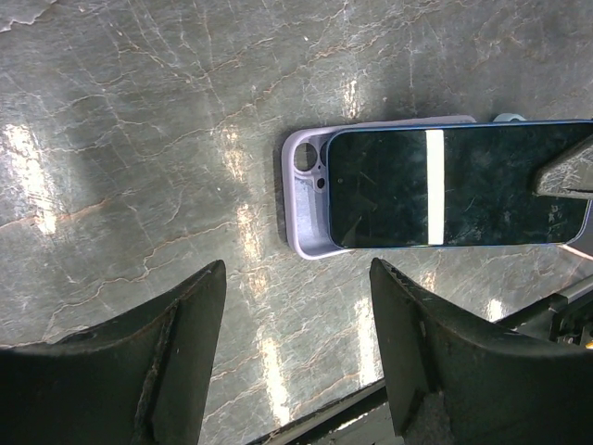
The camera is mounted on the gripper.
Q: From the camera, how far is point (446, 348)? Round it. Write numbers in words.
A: seven centimetres
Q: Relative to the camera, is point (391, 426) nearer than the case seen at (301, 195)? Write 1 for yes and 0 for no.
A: 0
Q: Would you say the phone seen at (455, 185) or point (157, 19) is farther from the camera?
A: the phone seen at (455, 185)
